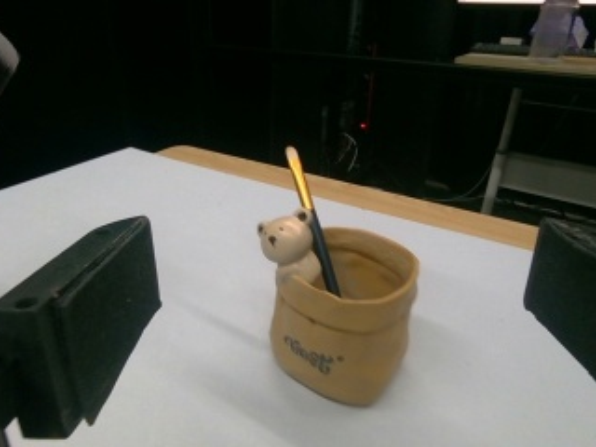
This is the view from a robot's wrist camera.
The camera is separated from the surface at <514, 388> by 24 cm.
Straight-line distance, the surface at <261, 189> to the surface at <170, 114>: 116 cm.
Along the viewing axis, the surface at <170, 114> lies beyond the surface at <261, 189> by 101 cm.
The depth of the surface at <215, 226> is 42 cm.
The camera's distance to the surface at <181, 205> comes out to 46 cm.
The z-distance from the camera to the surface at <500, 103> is 169 cm.
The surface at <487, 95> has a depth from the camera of 172 cm.
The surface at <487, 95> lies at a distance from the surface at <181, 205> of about 166 cm.
